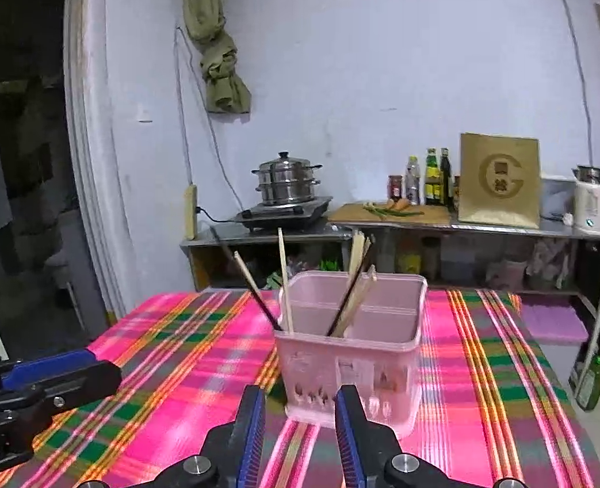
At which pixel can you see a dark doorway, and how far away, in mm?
(6,180), 2084 mm

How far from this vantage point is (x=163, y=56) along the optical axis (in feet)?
4.349

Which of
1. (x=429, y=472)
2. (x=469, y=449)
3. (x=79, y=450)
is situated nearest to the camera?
(x=429, y=472)

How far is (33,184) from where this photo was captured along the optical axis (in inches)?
95.85

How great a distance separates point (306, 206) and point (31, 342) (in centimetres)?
233.3

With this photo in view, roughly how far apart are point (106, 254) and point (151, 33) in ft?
3.166

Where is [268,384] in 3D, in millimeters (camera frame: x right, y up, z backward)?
(-41, -179, -429)

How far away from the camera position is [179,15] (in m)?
1.362

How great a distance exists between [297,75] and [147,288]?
1.212 meters

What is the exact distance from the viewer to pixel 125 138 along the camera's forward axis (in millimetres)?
1202

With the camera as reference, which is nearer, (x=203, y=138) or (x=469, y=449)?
(x=469, y=449)

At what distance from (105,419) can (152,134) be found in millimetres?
1222

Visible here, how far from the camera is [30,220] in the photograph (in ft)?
8.446

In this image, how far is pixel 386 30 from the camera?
4.680 ft

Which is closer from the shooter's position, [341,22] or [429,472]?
[429,472]

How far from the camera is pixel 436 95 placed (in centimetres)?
143.8

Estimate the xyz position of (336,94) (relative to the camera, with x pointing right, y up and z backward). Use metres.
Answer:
(0.173, 0.724, -1.593)

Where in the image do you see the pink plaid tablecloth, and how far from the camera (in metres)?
[501,382], 0.362 metres

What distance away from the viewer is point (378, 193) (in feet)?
5.373

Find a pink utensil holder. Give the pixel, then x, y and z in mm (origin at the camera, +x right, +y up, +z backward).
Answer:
(349, 365), at (47, -112, -315)
